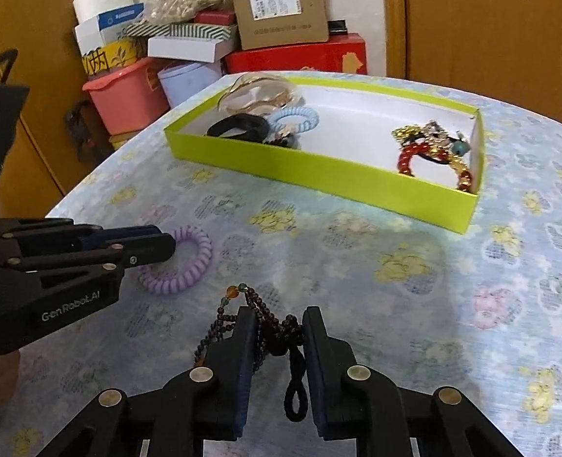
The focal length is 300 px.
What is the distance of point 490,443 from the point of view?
4.3cm

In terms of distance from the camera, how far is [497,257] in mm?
154

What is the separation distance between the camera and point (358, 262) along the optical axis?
0.556 feet

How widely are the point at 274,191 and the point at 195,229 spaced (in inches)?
2.59

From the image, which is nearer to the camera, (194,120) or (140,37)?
(194,120)

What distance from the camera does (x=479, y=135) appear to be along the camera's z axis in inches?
8.14

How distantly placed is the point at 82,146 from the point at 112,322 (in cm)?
83.6

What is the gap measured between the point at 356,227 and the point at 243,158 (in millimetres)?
107

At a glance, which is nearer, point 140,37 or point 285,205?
point 285,205

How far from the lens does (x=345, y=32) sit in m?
0.776

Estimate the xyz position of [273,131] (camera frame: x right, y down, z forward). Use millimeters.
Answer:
(-7, -95, 283)

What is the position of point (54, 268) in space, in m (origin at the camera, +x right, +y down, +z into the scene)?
(-0.106, 0.017, 0.110)

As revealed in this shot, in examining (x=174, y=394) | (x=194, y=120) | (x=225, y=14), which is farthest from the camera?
(x=225, y=14)

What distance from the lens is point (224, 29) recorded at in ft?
2.153

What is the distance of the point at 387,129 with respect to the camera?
271 millimetres

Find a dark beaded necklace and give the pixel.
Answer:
(264, 328)

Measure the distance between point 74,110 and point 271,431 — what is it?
0.960m

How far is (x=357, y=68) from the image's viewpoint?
74.3 cm
